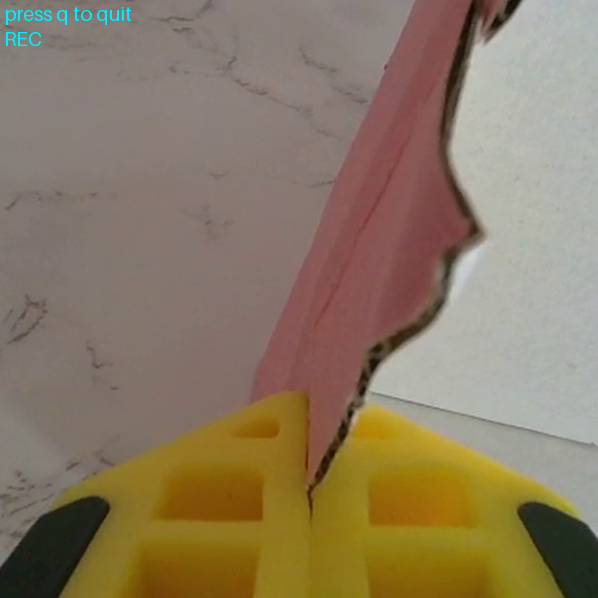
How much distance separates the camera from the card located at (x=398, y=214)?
about 6.4 centimeters
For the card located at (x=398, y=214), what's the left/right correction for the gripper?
0.9 centimeters to the right
